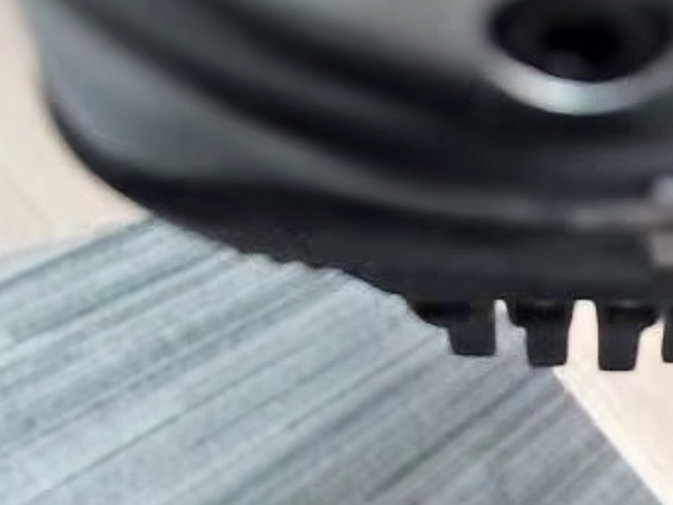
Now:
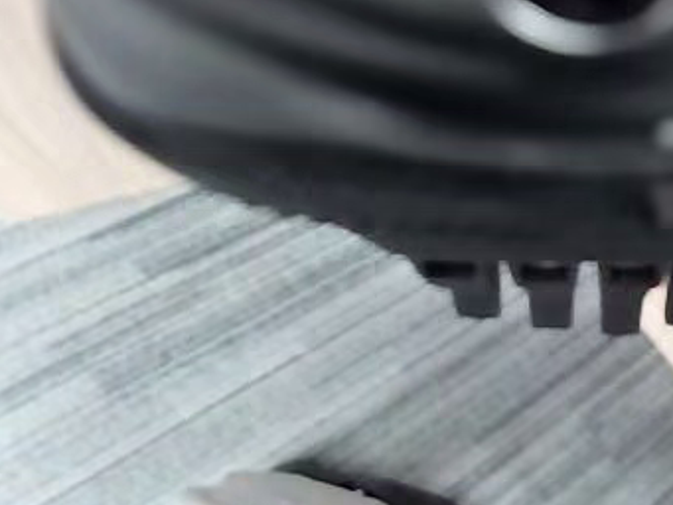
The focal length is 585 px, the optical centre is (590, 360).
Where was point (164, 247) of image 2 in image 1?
[36, 310]
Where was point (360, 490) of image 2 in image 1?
out of view
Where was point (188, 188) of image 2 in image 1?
[75, 246]
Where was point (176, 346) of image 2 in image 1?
[42, 412]
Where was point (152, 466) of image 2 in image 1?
out of view
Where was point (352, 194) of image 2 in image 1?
on the gripper
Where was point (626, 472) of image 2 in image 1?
out of view
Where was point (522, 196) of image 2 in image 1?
on the gripper
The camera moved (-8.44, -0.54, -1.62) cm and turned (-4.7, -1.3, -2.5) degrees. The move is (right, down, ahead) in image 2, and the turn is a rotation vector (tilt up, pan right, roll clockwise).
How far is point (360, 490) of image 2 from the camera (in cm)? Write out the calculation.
Same point in image 1: out of view, so can't triangulate
Estimated depth ≈ 52.6 cm
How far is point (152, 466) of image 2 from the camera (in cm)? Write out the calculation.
Same point in image 1: out of view, so can't triangulate
Estimated depth ≈ 49.0 cm
